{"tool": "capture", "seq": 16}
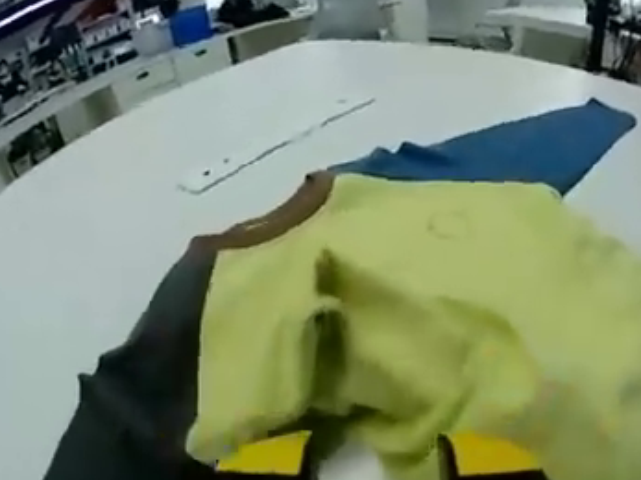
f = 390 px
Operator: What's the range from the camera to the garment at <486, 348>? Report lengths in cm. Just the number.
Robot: 13.9
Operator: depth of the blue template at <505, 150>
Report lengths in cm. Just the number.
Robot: 34.4
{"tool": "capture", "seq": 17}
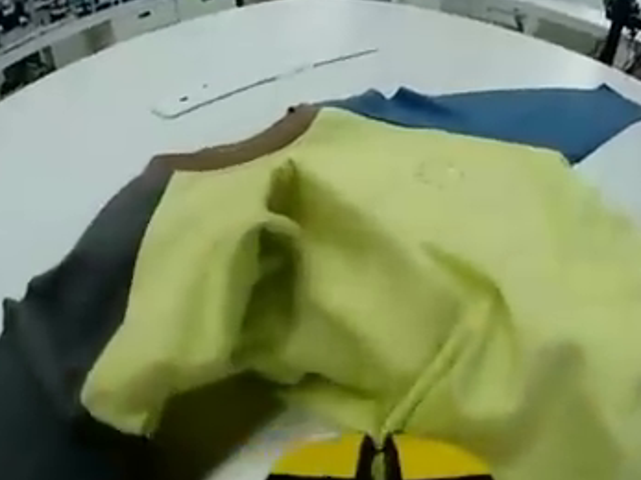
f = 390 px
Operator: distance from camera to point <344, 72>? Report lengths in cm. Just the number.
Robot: 39.2
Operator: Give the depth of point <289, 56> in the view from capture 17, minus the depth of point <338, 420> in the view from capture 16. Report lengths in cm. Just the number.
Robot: 28.1
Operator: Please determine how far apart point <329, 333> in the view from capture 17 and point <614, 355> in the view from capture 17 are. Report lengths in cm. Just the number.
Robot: 10.3
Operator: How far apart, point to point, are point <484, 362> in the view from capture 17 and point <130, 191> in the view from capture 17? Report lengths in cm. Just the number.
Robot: 20.9
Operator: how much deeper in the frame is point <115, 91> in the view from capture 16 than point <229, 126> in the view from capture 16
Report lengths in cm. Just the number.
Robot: 129.3
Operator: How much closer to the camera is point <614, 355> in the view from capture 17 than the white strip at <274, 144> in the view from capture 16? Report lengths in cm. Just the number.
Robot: 33.6
